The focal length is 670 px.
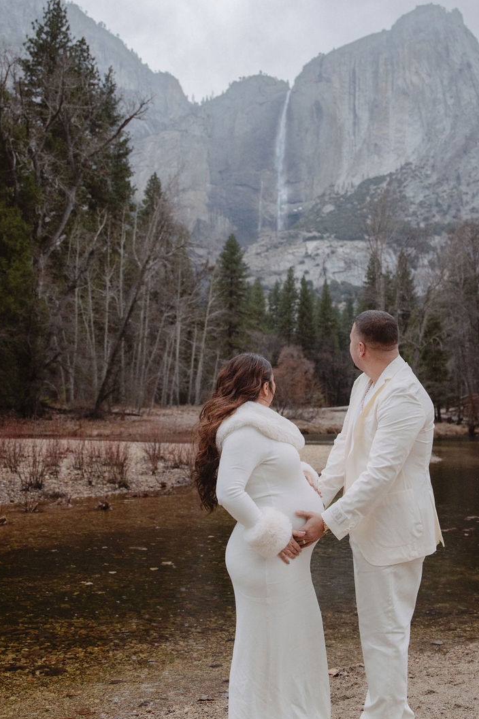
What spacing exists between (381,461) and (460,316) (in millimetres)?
36420

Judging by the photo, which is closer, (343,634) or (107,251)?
(343,634)

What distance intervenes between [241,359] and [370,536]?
0.97 meters

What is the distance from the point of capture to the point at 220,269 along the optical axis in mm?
50801

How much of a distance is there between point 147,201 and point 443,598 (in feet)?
143

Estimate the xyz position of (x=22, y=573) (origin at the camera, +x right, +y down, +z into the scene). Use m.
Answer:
(-2.27, 2.23, 7.37)

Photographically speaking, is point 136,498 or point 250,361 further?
point 136,498

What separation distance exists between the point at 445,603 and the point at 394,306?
33.6m

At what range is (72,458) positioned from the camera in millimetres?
14567

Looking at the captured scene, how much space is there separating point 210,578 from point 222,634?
1.83 metres

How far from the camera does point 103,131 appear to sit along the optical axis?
3128 cm

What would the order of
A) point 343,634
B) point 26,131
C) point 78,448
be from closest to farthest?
point 343,634, point 78,448, point 26,131

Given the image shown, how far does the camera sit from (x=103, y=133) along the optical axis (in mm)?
30550

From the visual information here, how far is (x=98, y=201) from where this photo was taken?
3722 cm

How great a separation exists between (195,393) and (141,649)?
4023 centimetres

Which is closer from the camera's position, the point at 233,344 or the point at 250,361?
the point at 250,361

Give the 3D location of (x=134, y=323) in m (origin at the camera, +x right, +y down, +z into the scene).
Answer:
(-5.91, -2.05, 38.25)

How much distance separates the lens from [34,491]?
12.1 m

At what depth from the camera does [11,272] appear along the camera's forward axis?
21038 millimetres

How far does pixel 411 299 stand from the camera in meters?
42.2

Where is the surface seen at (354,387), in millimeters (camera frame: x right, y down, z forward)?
(575, 135, 3353)

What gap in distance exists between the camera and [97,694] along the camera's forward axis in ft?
14.4

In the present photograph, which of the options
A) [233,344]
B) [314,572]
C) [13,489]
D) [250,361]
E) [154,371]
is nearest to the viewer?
[250,361]
